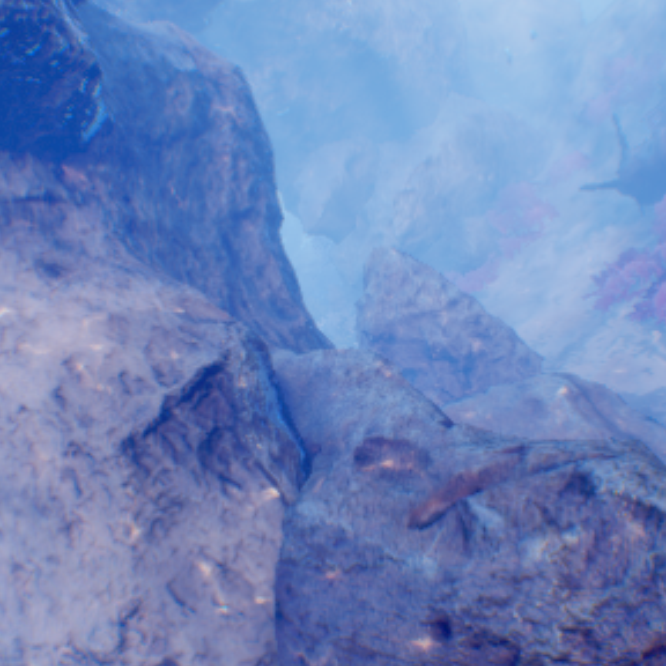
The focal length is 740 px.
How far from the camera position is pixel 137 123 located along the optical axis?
10.2 metres

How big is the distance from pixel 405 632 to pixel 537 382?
19.4 ft

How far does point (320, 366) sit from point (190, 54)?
220 inches

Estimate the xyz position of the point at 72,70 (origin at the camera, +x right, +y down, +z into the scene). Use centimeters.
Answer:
(-273, -277, 822)

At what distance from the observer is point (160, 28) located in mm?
11562

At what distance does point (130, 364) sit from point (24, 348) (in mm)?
1055

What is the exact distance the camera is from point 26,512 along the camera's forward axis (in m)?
7.05

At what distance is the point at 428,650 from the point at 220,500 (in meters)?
2.50

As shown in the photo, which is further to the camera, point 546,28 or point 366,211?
point 546,28

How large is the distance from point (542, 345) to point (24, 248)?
11035 millimetres

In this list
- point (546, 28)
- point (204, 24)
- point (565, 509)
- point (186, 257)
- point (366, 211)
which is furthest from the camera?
point (546, 28)

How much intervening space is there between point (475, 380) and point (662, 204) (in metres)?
6.24

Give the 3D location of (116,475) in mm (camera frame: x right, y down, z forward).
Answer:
(-1943, 1313, 6864)

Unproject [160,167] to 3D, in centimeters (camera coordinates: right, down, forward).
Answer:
(-234, -226, 1053)

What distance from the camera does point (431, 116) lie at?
25.7 meters

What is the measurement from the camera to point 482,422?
1120 cm

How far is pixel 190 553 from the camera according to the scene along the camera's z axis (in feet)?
22.4

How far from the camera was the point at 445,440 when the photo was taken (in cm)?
702

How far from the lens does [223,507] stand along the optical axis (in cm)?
693

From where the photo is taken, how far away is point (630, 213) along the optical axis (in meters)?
18.2

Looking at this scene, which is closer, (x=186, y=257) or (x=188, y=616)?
(x=188, y=616)

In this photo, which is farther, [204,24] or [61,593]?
[204,24]

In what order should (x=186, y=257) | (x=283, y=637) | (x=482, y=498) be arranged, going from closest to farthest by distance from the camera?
1. (x=482, y=498)
2. (x=283, y=637)
3. (x=186, y=257)
